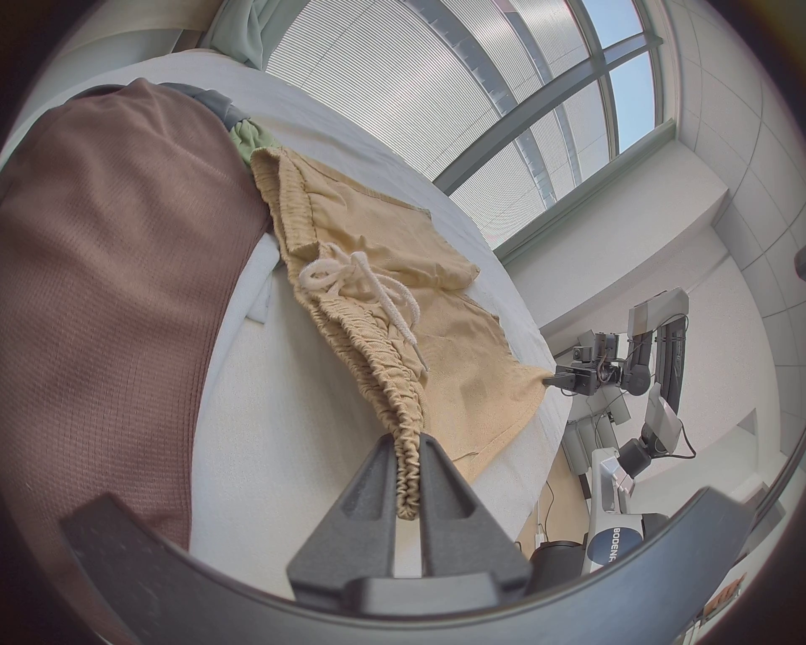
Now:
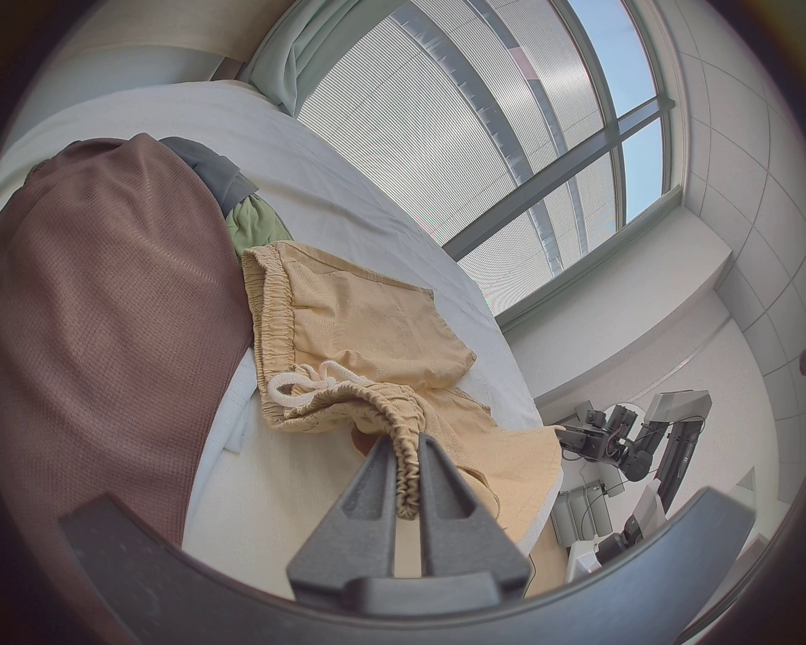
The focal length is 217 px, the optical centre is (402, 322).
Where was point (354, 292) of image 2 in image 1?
[357, 198]
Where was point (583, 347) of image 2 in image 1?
[581, 277]
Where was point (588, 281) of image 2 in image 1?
[582, 212]
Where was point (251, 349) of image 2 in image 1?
[269, 231]
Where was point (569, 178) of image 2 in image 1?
[557, 106]
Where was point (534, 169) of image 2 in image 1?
[519, 99]
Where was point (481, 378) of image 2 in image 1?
[487, 292]
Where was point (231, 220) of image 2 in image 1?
[234, 133]
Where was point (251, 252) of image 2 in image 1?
[261, 149]
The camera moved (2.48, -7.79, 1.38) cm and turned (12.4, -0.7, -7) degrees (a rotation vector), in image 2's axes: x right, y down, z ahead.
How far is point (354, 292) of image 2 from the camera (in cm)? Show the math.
Same point in image 1: (357, 198)
Lens distortion: too large to triangulate
Depth by eye ≈ 30.6 cm
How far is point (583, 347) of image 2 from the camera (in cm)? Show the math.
Same point in image 1: (581, 277)
Lens distortion: too large to triangulate
Depth by eye ≈ 161.4 cm
